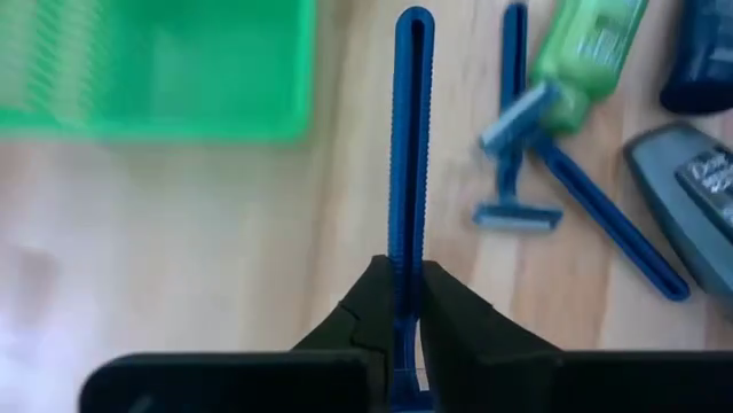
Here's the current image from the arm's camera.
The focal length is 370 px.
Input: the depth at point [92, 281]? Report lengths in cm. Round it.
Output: The camera is 20 centimeters from point [92, 281].
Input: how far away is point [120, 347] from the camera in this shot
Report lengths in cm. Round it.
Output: I'd estimate 19 centimeters.
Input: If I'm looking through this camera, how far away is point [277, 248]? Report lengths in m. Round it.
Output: Maybe 0.19 meters.
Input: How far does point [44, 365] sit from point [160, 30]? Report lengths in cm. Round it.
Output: Approximately 19 centimeters.
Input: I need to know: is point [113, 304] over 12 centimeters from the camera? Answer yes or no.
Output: yes
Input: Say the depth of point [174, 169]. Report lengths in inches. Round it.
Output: It's roughly 8 inches from the lens.
